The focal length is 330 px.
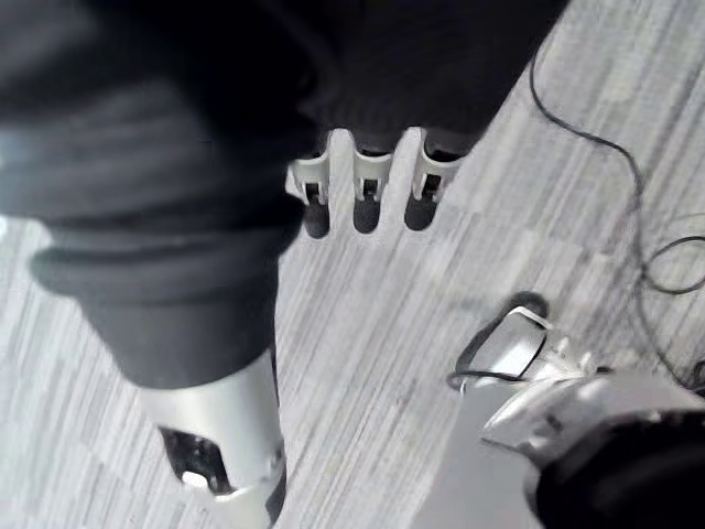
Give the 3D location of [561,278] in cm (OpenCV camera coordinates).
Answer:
(35.2, 0.1, 53.2)

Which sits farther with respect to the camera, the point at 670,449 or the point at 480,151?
the point at 480,151

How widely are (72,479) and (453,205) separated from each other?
1.406 meters

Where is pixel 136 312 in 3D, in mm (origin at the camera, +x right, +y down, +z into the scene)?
(-38, 6, 61)

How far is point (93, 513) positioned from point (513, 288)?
53.23 inches

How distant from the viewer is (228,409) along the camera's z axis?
0.236 feet

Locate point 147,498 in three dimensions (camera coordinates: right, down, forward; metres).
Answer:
(-0.535, 0.608, 0.910)

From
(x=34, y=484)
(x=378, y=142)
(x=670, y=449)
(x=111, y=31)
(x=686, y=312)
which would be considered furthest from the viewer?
(x=34, y=484)

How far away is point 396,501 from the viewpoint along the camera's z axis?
0.632 m

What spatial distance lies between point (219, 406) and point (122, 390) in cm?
112.0

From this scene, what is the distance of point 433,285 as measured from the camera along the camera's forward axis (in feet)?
2.008

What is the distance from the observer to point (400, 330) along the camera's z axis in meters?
0.635

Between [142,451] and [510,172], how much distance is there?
112.7cm

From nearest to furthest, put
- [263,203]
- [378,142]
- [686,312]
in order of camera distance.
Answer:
1. [263,203]
2. [378,142]
3. [686,312]

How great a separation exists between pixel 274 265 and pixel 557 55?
2.320 feet

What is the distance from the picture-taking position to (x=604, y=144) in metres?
0.515

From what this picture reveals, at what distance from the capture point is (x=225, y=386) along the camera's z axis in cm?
7.0

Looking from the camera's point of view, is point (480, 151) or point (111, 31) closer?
point (111, 31)

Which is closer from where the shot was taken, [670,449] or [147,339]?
[147,339]

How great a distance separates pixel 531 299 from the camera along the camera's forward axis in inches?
21.53

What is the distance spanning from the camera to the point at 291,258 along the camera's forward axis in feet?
2.429

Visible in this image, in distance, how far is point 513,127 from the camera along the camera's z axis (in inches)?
22.32

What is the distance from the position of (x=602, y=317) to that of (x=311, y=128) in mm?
612
